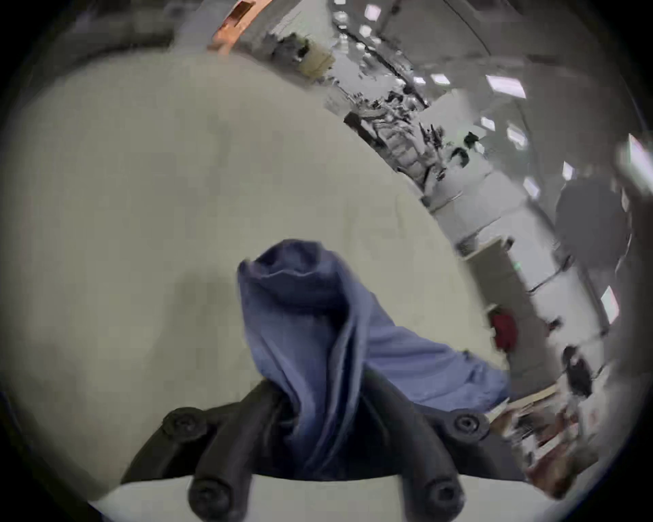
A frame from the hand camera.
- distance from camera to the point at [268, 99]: 38.7 centimetres
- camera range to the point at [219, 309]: 12.6 centimetres
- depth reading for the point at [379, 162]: 80.4 centimetres
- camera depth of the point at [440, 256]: 66.5 centimetres
